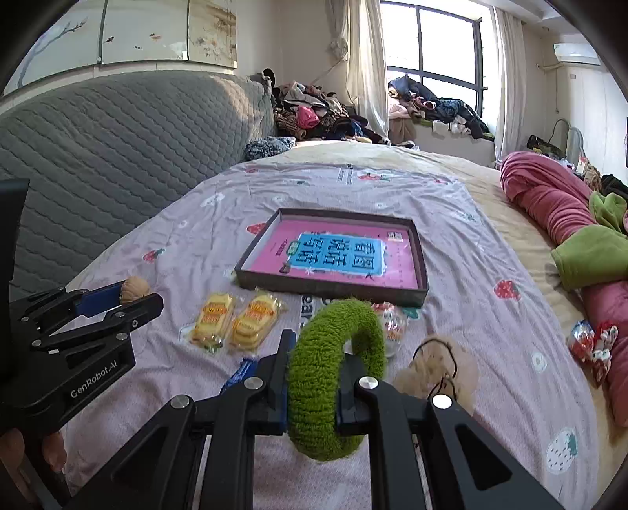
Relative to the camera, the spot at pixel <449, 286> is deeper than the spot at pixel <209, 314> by 56 millimetres.
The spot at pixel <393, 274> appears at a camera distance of 392 millimetres.
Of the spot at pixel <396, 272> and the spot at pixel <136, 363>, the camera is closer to the spot at pixel <136, 363>.
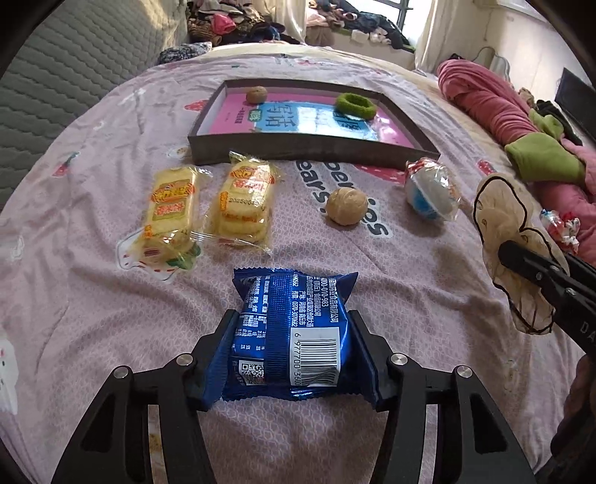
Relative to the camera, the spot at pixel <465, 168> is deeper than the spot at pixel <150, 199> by 125 millimetres.
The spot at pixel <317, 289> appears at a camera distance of 110 millimetres.
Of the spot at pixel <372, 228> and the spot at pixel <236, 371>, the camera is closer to the spot at pixel <236, 371>.
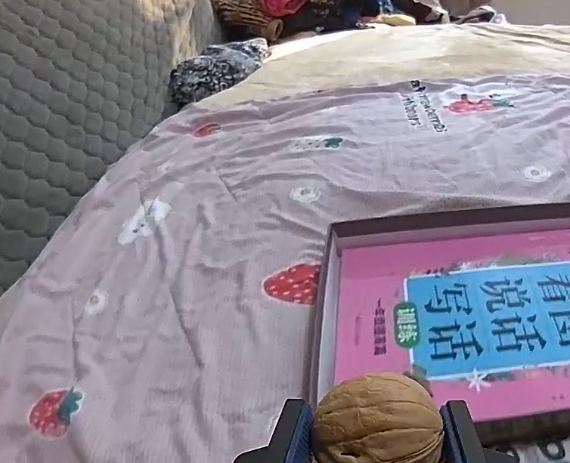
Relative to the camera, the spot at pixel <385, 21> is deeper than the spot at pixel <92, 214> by 1120 millimetres.
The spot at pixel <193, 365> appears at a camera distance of 373 millimetres.
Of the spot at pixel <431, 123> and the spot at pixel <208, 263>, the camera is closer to the spot at pixel <208, 263>.
